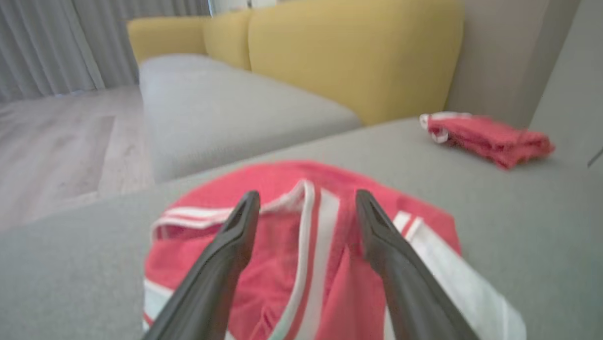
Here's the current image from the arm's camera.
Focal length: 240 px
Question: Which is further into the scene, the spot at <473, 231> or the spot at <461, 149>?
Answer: spot at <461, 149>

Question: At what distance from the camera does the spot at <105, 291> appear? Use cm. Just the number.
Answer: 18.3

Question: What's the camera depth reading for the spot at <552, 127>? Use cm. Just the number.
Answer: 79.1

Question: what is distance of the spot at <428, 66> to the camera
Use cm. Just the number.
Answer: 68.5

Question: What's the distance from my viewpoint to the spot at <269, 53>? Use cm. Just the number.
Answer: 125.5

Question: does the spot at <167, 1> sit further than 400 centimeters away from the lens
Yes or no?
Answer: no

